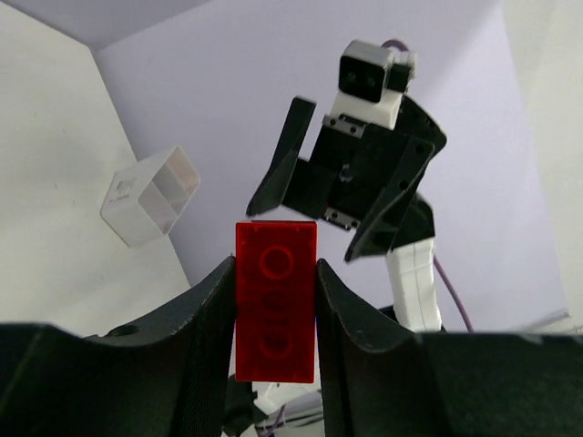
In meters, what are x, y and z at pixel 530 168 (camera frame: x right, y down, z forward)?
(0.566, -0.122, 0.831)

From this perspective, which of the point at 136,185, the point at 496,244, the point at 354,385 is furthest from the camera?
the point at 496,244

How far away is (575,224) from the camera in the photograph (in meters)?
0.93

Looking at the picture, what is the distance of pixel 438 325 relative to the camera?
1.695 feet

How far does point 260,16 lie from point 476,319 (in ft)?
2.93

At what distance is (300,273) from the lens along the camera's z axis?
0.14 metres

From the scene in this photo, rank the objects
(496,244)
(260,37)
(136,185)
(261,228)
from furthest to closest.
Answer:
1. (496,244)
2. (260,37)
3. (136,185)
4. (261,228)

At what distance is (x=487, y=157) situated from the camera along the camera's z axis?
827 mm

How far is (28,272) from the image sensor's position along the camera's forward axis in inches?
16.59

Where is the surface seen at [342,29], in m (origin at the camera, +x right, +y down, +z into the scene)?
(0.115, -0.418, 0.774)

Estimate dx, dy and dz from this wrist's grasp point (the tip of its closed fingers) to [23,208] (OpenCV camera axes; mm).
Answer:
(-332, -34, 297)

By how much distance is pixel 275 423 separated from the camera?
2.952 feet

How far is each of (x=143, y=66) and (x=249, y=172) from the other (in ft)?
1.10

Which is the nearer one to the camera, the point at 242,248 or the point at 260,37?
the point at 242,248

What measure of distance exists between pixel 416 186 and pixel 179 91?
675 mm

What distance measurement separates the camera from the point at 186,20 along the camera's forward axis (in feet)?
2.55

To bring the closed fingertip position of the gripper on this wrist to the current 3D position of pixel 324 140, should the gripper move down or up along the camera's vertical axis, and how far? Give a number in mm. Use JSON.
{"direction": "up", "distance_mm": 93}

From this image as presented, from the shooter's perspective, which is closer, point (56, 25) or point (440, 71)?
point (56, 25)

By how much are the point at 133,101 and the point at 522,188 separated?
36.77 inches

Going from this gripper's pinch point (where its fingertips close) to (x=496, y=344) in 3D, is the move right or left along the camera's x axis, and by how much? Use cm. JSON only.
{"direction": "right", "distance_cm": 2.6}

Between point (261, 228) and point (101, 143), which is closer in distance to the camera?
point (261, 228)

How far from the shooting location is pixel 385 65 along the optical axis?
28.3 centimetres

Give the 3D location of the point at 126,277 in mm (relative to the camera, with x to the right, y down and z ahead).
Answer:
(-281, 97, 608)

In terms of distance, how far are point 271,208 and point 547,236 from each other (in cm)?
85.8

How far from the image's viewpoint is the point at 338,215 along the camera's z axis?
33.3 centimetres

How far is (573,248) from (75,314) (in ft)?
3.74

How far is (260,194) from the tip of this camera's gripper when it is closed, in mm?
128
